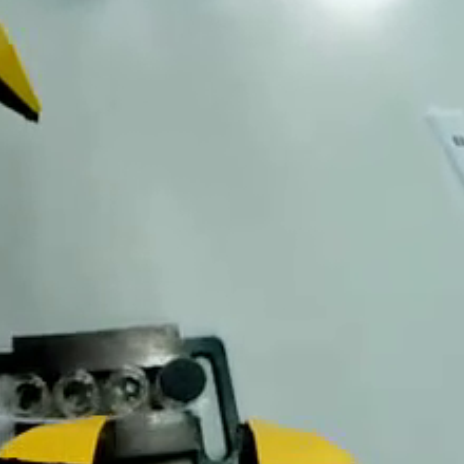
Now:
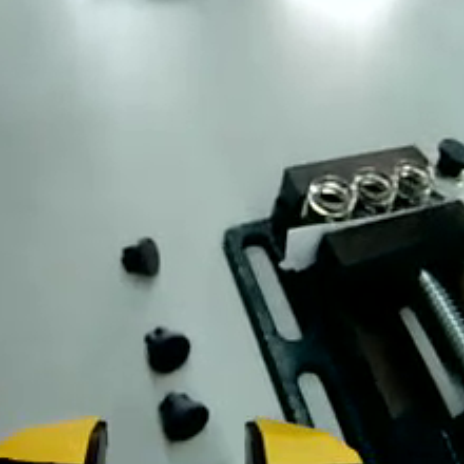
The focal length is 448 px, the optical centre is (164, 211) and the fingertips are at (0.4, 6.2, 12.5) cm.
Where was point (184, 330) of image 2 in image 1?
out of view
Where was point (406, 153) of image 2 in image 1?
[153, 338]
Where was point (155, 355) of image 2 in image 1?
out of view
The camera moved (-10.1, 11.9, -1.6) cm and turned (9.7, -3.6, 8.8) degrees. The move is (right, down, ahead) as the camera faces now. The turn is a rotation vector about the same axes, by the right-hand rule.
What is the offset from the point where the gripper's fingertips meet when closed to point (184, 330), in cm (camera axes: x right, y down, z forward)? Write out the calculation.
Match in image 1: out of view, so can't triangulate
Depth by eye: about 19.4 cm
Right of the camera = (x - centre x) * depth / focal length = (184 - 164) * 19.4 / 448 = 0.9 cm
Down from the camera = (y - centre y) * depth / focal length = (330 - 211) * 19.4 / 448 = 5.2 cm
From the fingertips = (right, down, depth) - fingertips = (0.9, 5.2, 19.4) - (0.4, 6.2, 12.5) = (0.5, -1.0, 6.9) cm
Between the fingers? no
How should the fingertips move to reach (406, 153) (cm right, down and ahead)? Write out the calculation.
Match in image 1: (153, 338)
Lens distortion: significant, but it mostly cancels in the depth
With the camera's turn undone = (153, 338) rotated by (-9.7, 3.6, -8.8) degrees = (208, 423)
Parallax in y = 423 - 153 = 270 px
Pixels from centre = 423 - 211 = 212 px
Depth = (focal length * move down - pixels from centre * move ahead) / parallax = (448 * 11.9 - 212 * (-1.6)) / 270 = (5331.2 - (-339.2)) / 270 = 5670.4 / 270 = 21.0 cm
Right of the camera: about 12.7 cm
Down from the camera: about -3.1 cm
From the fingertips = (right, down, depth) - fingertips = (12.7, -3.1, 21.0) - (0.4, 6.2, 12.5) = (12.3, -9.3, 8.5) cm
Between the fingers? no
